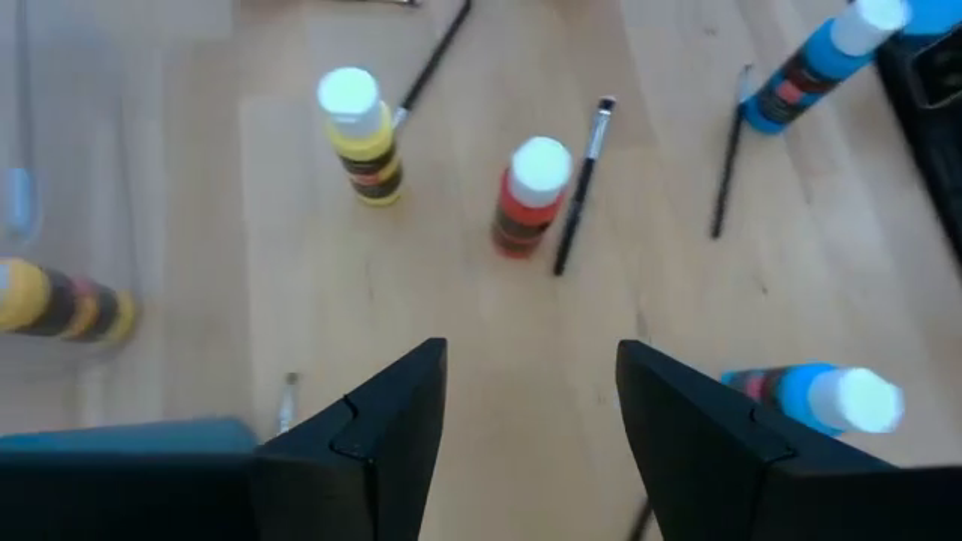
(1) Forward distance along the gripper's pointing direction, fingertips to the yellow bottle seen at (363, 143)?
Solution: 15.3cm
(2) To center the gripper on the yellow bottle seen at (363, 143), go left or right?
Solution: left
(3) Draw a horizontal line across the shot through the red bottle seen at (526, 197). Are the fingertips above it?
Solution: no
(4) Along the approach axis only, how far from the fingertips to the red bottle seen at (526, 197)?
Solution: 12.8cm
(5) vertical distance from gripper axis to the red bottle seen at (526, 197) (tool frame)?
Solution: up by 1.2cm
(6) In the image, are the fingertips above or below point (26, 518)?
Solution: above
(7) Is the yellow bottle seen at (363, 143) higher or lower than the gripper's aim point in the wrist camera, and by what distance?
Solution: up by 3.5cm
